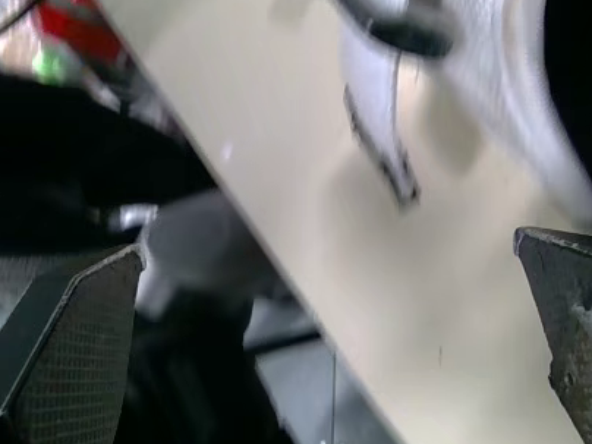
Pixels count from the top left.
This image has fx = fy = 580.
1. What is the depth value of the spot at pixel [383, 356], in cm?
Around 14.9 centimeters.
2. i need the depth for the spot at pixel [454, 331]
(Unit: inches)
Around 5.3 inches.
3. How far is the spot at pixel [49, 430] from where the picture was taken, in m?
Around 0.065 meters.
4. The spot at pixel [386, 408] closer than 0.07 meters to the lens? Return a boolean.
False
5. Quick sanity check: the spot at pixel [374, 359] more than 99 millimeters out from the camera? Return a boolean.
True
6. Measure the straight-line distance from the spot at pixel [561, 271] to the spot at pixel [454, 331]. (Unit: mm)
Around 52 millimeters.
